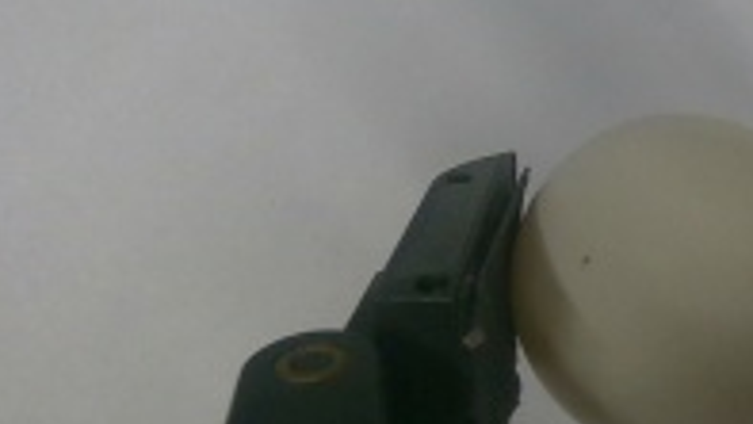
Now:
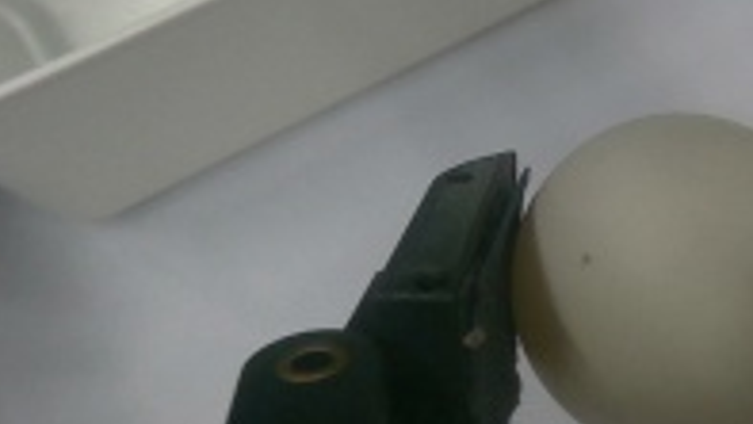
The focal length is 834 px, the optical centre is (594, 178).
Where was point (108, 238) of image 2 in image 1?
out of view
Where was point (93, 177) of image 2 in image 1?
out of view
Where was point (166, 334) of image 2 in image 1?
out of view
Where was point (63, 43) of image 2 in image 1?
out of view
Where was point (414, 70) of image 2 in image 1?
out of view
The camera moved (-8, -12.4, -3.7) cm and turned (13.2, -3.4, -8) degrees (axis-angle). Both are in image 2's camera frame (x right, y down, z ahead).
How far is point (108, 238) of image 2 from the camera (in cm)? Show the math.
Same point in image 1: out of view, so can't triangulate
Estimated depth ~ 26.8 cm
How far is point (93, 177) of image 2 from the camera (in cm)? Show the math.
Same point in image 1: out of view, so can't triangulate
Estimated depth ~ 23.6 cm
